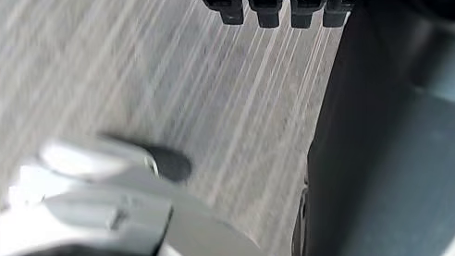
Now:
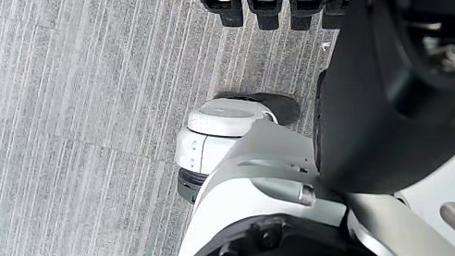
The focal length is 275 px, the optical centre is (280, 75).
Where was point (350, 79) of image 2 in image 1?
on the gripper
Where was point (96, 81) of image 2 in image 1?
[103, 119]
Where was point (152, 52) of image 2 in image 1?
[177, 94]
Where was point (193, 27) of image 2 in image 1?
[225, 76]
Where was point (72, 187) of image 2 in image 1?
hidden
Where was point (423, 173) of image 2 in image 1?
on the gripper
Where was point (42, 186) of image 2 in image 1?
out of view
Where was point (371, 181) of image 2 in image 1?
on the gripper
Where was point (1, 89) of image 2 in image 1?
out of view
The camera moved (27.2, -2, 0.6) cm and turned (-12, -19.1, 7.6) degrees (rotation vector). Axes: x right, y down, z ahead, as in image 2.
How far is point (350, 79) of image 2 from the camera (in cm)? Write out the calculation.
In image 1: it moves with the camera, so can't triangulate
Estimated depth ≈ 6.0 cm
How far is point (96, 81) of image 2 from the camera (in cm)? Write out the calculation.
In image 1: (103, 119)
Lens distortion: small
Without the rotation = (103, 119) rotated by (12, 19.1, -7.6) degrees = (217, 73)
Parallax in x = 217 - 96 = 121 px
Pixels from centre = 217 - 280 = -63 px
Depth = (focal length · move right - pixels from centre · move ahead) / parallax = (275 · 27.2 - (-63) · 0.6) / 121 = (7480 - (-37.8)) / 121 = 7517.8 / 121 = 62.1 cm
